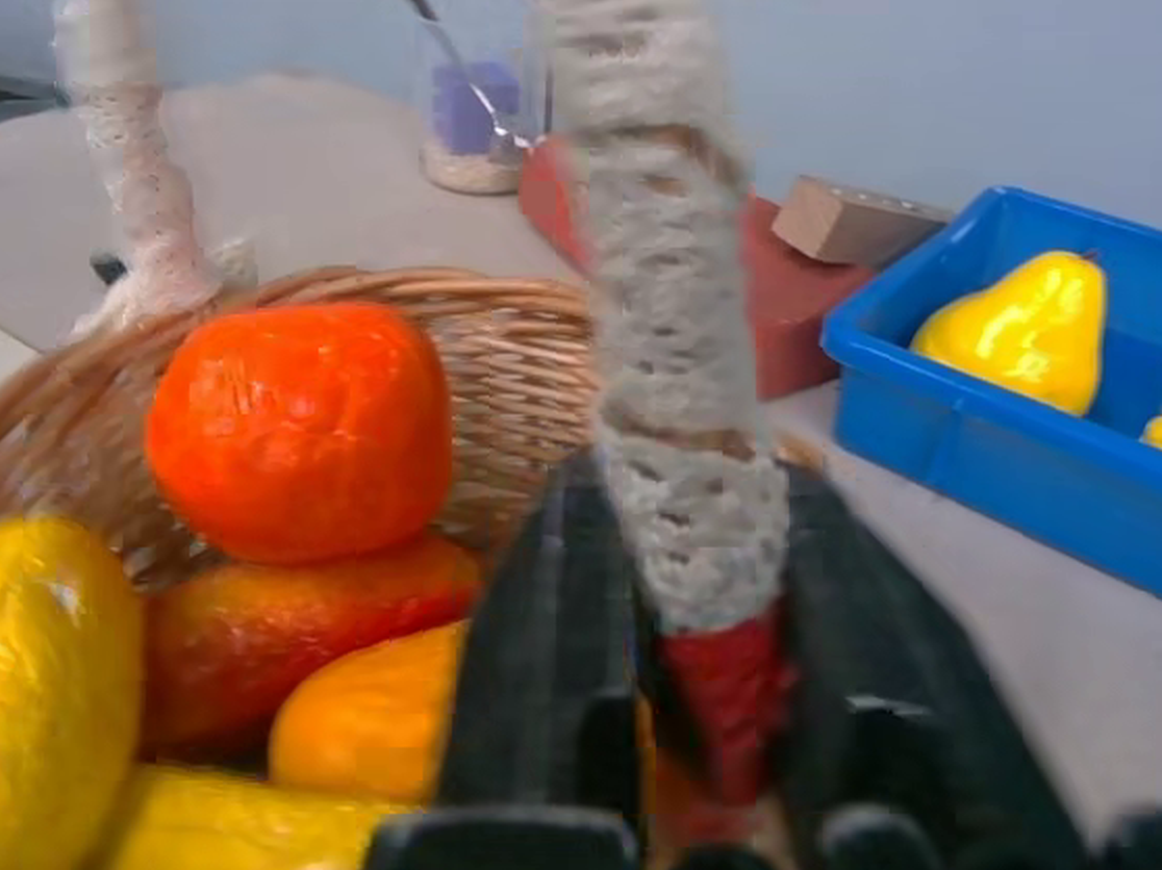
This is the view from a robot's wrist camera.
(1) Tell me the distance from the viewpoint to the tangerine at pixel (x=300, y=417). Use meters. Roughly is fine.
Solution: 0.17m.
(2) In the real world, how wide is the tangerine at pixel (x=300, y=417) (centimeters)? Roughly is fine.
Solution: 6cm.
